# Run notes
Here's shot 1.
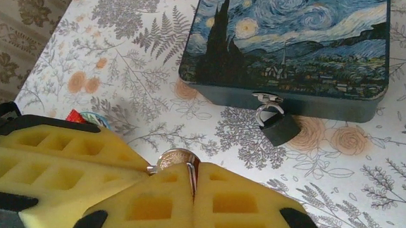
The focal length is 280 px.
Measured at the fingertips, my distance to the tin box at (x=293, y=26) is 0.189 meters.
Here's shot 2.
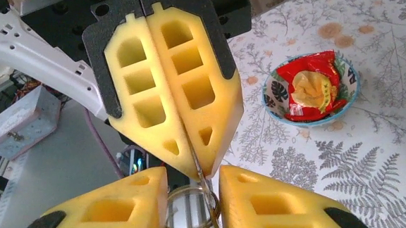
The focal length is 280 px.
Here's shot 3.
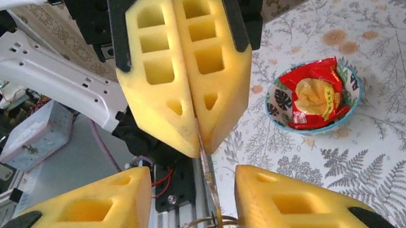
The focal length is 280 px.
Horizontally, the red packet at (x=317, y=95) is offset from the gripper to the right.
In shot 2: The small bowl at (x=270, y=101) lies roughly 0.324 meters from the fingertips.
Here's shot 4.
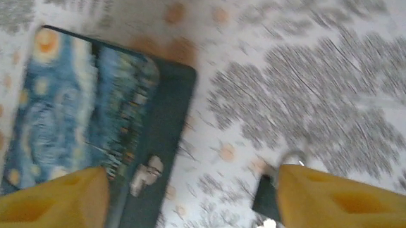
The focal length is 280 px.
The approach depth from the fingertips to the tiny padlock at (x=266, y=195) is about 0.080 meters.
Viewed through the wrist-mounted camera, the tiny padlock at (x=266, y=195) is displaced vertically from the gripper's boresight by 0.100 meters down.
